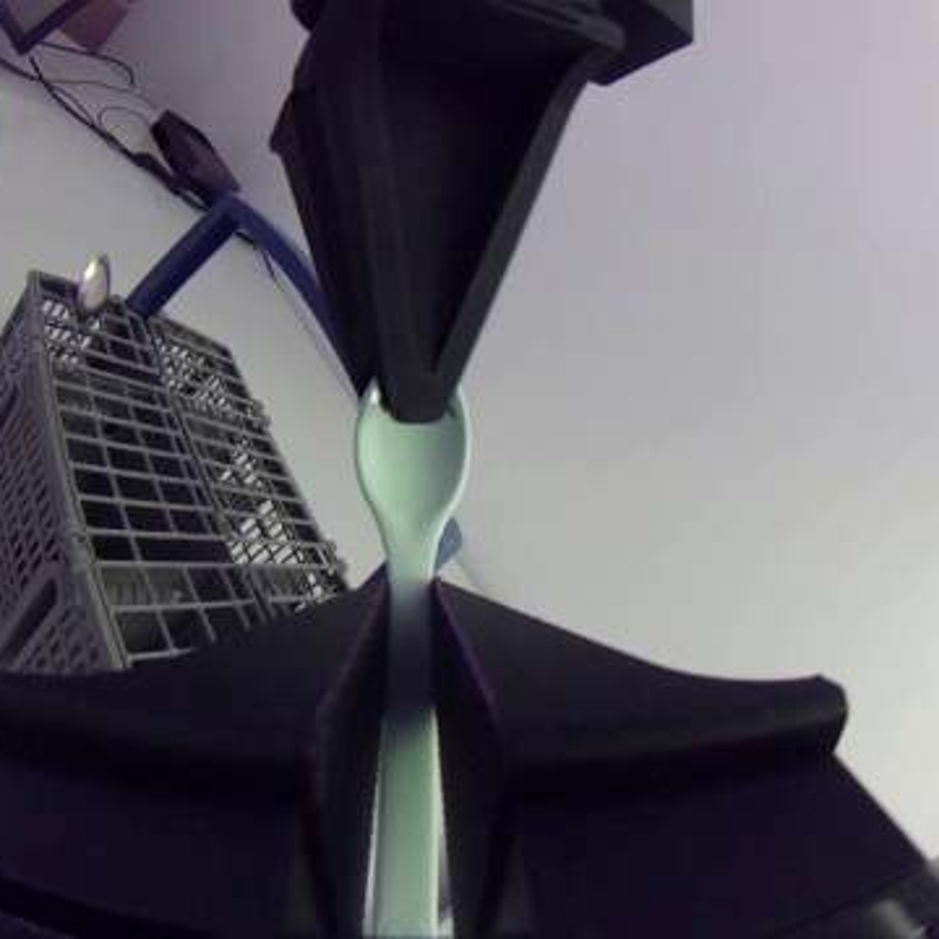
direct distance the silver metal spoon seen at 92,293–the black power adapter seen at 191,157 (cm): 83
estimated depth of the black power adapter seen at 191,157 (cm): 91
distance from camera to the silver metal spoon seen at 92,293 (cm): 25
